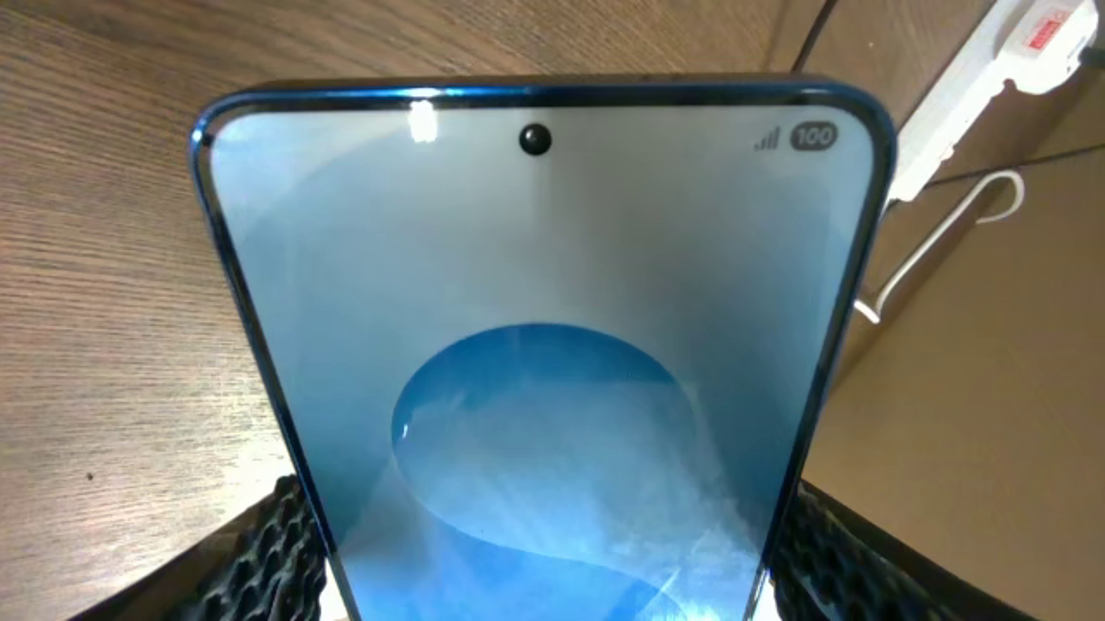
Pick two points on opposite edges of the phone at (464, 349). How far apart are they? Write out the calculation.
Real span: about 8.1 cm
Edges: (254, 349), (836, 349)
Span in pixels = 836 - 254 = 582 px
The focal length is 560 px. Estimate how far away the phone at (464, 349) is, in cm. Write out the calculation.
Depth = focal length * real span / span in pixels = 560 * 8.1 / 582 = 7.8 cm
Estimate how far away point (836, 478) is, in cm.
81.1
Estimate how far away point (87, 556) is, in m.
0.205
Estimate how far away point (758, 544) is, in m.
0.090
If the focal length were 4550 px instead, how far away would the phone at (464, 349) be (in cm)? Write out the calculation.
Depth = focal length * real span / span in pixels = 4550 * 8.1 / 582 = 63.3 cm
